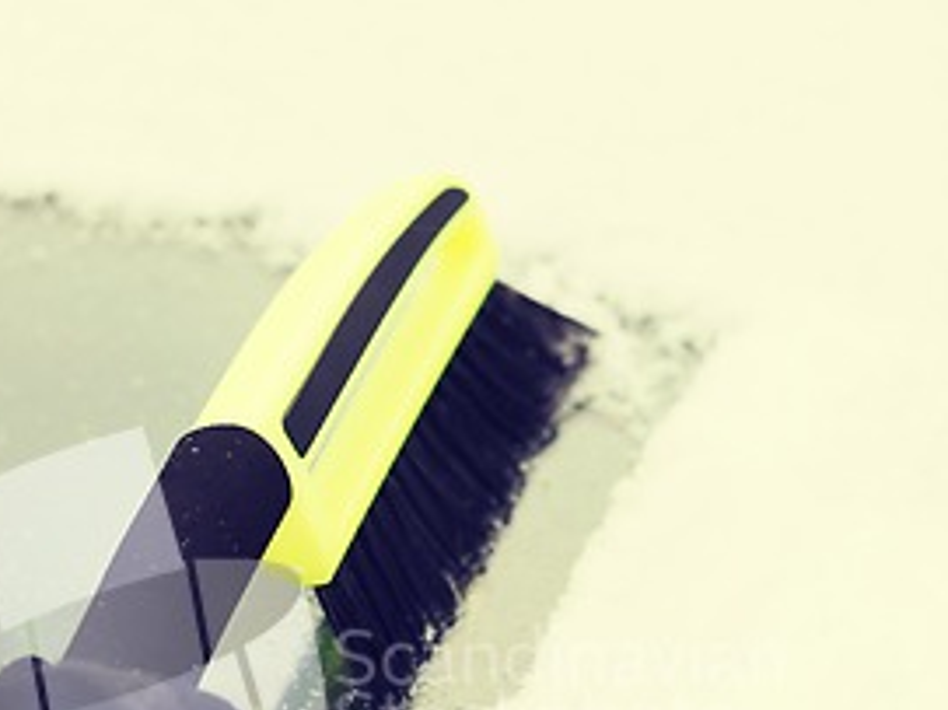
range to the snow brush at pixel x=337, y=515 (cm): 81
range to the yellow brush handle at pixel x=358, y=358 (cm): 82
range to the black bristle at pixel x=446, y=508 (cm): 88
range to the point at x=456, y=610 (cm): 87
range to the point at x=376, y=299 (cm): 83
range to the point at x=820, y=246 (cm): 91
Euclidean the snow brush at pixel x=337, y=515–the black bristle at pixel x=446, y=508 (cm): 8
